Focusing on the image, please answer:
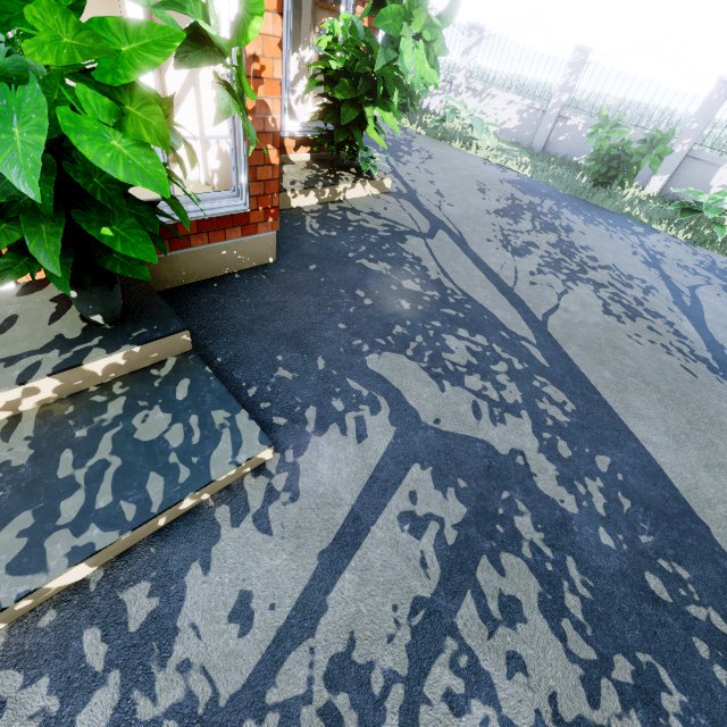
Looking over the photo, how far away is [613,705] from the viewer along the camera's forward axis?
1.67 metres

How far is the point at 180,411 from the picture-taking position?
221 centimetres

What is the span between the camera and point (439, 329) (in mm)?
3578

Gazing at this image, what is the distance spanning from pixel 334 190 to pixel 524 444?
14.7 ft

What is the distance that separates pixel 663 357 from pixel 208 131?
5427 millimetres

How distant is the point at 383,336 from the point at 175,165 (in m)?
3.54

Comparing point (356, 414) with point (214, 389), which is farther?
point (356, 414)

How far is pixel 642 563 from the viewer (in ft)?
7.21

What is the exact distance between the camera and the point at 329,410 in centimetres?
262

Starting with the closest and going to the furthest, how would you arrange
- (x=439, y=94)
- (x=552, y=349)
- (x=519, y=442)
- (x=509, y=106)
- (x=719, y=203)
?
(x=519, y=442) → (x=552, y=349) → (x=719, y=203) → (x=509, y=106) → (x=439, y=94)

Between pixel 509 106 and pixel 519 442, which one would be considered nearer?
pixel 519 442

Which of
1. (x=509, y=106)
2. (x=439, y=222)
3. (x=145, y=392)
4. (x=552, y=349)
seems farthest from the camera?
(x=509, y=106)

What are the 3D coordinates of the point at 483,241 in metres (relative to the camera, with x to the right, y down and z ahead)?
(1.79, -1.82, 5.42)

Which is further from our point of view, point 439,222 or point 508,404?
point 439,222

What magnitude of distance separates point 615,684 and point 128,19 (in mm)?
3389

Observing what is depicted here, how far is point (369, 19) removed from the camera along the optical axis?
5270mm

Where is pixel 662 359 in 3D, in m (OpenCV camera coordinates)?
(3.23, -0.04, 3.92)

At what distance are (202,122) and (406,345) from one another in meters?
3.18

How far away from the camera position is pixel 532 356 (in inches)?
139

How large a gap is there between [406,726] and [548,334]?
11.4 ft

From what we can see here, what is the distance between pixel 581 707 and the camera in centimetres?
165

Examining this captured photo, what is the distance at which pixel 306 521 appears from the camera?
6.64ft

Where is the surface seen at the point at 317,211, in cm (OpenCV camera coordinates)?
(-65, -214, 512)
